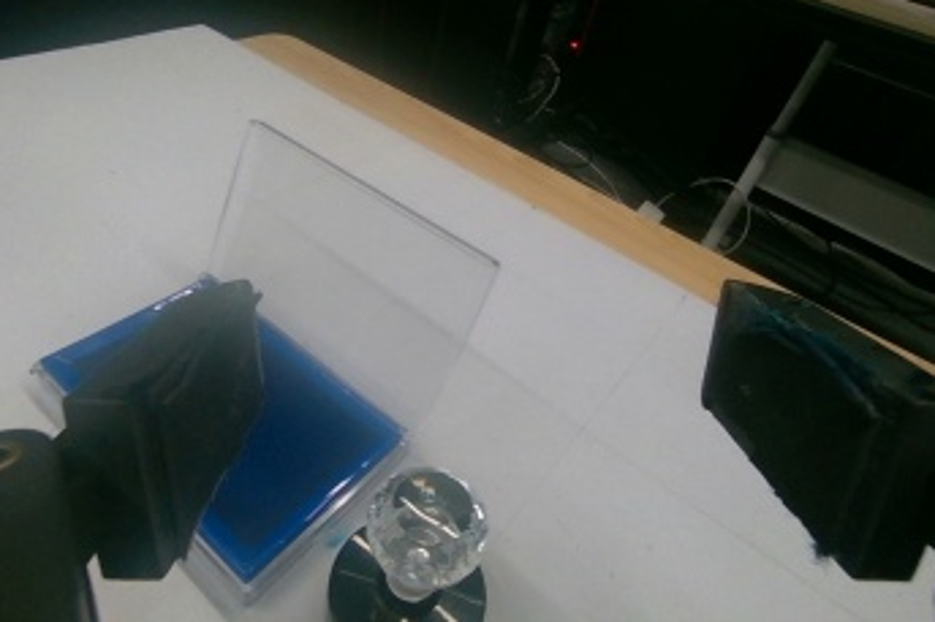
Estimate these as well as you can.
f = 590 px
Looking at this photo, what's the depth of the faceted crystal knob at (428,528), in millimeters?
160 millimeters
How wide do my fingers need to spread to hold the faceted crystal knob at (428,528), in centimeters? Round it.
3 centimeters
